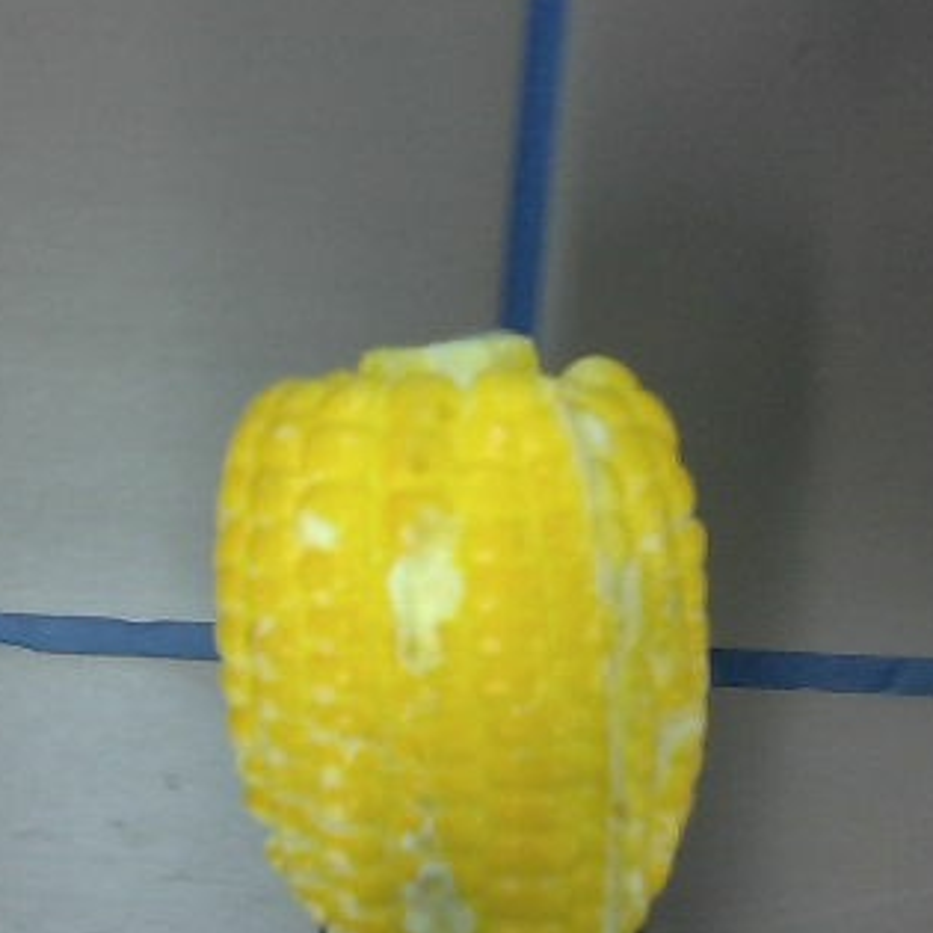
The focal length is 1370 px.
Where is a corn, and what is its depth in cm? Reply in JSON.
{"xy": [466, 587], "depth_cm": 12.8}
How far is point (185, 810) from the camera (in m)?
0.364
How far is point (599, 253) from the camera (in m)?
0.350
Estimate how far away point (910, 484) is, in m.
0.347
